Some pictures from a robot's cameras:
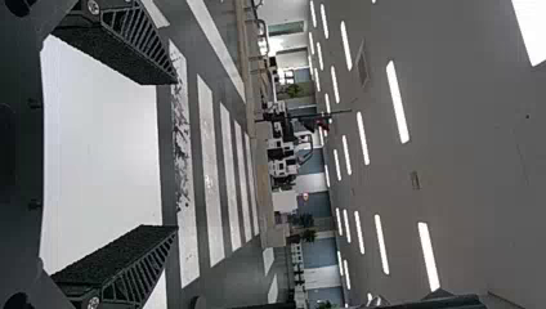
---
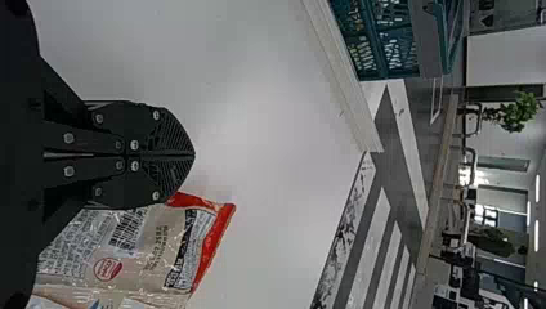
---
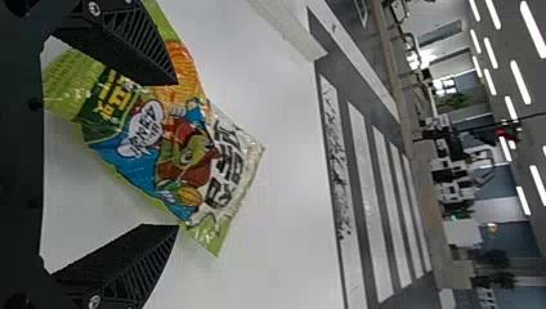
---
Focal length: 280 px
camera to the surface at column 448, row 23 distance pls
Approx. 11.37 metres.
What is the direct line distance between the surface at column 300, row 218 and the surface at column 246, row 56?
Approx. 0.30 metres.
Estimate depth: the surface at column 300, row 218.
Approx. 0.50 metres.
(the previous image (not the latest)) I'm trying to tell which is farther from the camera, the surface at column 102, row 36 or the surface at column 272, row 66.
The surface at column 272, row 66.
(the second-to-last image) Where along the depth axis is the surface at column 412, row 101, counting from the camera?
Approx. 4.06 metres.
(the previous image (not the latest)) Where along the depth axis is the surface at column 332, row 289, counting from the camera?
Approx. 2.39 metres.
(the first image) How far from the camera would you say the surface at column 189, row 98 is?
Approx. 3.02 metres.
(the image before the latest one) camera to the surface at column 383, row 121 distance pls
Approx. 3.06 metres.
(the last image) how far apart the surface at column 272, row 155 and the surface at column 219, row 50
Approx. 0.19 metres.
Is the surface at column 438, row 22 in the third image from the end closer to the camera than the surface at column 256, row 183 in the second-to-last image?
Nope.
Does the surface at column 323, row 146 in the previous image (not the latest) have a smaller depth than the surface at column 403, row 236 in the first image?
Yep.
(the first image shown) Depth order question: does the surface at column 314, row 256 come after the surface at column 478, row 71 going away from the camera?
Yep.
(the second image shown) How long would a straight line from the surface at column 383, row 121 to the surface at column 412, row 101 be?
Approx. 1.36 metres.
